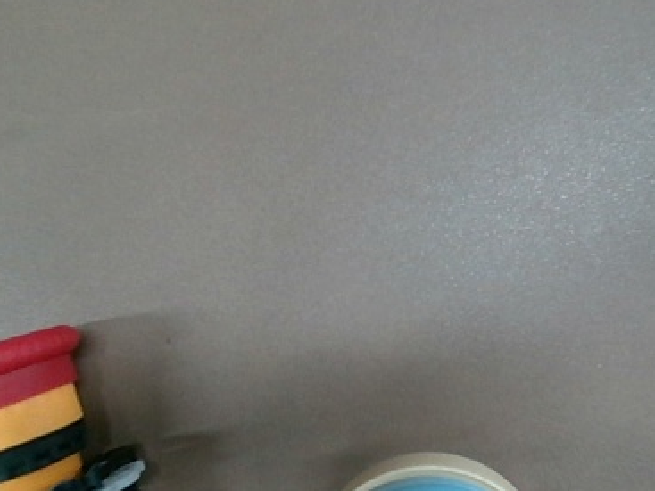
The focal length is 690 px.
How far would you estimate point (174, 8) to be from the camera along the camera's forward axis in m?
0.197

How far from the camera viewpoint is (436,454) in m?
0.178

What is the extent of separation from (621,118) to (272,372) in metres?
0.116

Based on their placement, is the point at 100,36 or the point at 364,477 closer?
the point at 364,477

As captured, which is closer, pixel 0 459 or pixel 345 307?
pixel 0 459

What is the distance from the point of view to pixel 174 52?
7.71 inches

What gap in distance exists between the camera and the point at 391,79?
187 millimetres

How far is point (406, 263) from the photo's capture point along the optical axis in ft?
0.601

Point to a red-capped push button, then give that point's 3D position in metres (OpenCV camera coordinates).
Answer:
(6, 438), at (-0.071, 0.043, 0.163)

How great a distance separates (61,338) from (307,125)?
0.081 meters

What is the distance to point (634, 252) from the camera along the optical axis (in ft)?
0.575

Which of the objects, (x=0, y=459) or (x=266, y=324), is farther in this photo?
(x=266, y=324)

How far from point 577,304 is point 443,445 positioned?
0.052 m

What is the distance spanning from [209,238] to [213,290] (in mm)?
14

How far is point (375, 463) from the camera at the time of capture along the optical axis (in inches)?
7.13

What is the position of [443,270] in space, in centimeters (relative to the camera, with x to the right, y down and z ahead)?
(3.1, 0.7, 18.2)

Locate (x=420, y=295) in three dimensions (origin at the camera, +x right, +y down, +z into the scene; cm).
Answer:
(2.5, 1.3, 18.2)

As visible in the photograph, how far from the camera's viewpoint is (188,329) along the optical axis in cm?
19.0
